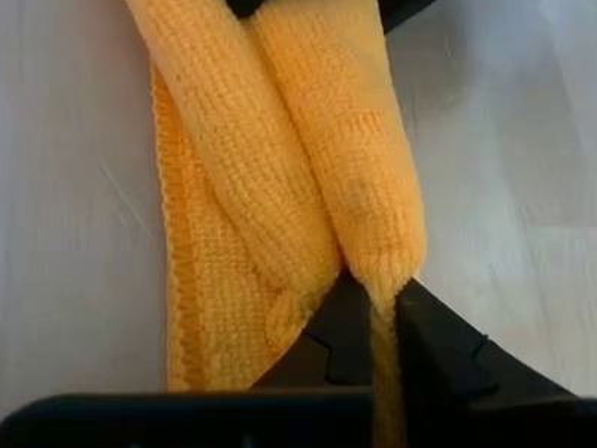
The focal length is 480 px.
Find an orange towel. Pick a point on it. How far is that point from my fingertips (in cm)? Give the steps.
Where the fingertips would meet: at (385, 298), depth ~ 11.0 cm
Orange towel: at (291, 184), depth ~ 9.9 cm
Forward = object depth - fingertip depth = 9.9 - 11.0 = -1.1 cm
Right of the fingertips ~ -2.0 cm
Down from the fingertips ~ -2.5 cm
Total distance = sqrt(forward**2 + right**2 + down**2) = sqrt((-1.1)**2 + (-2.0)**2 + (-2.5)**2) = 3.4 cm
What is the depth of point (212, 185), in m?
0.104
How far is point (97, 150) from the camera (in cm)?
10.2
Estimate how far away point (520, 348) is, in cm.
14.5
